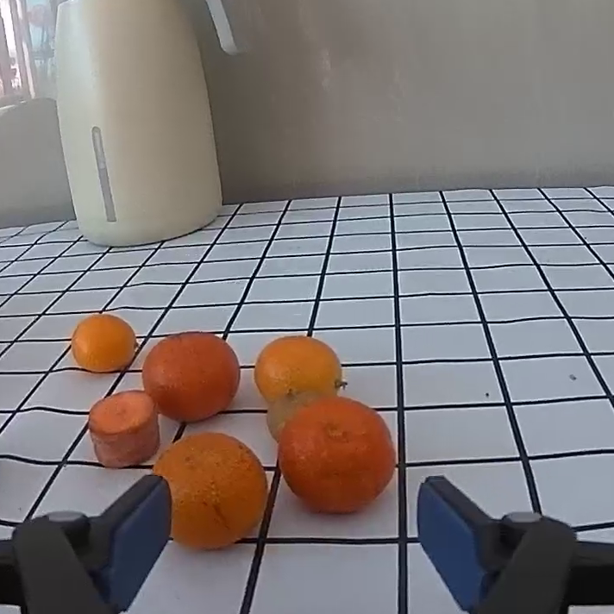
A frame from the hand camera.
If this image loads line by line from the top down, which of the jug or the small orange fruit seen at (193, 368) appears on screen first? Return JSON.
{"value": "the jug"}

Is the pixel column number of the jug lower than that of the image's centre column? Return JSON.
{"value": "yes"}

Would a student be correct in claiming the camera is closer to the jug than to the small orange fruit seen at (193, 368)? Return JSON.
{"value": "no"}

